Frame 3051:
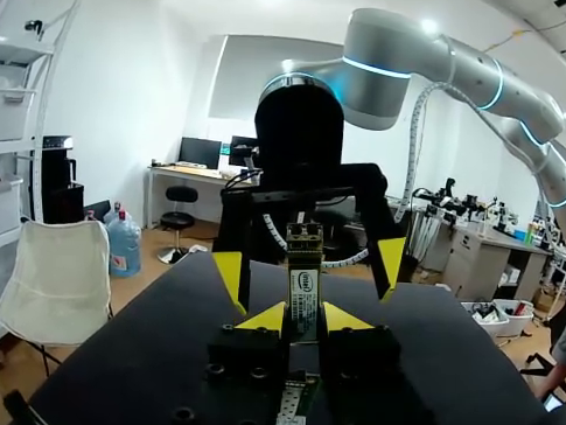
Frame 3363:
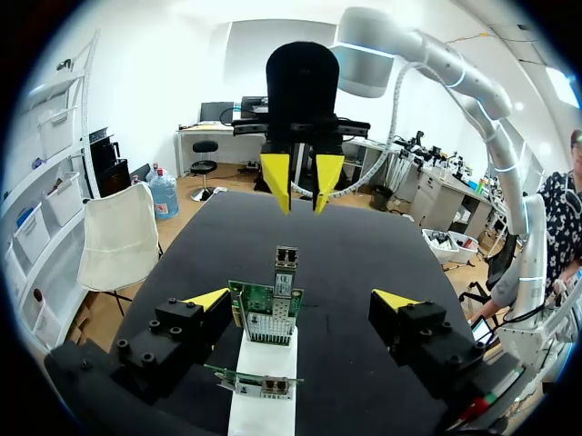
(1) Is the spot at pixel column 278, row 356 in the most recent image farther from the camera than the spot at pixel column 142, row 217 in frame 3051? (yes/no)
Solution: No.
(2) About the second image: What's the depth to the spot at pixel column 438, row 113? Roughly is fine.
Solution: 7 feet.
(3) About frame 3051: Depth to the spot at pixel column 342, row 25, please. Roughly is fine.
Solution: 7 feet.
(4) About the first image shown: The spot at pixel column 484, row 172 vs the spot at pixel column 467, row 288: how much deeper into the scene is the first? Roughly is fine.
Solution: 3 feet.
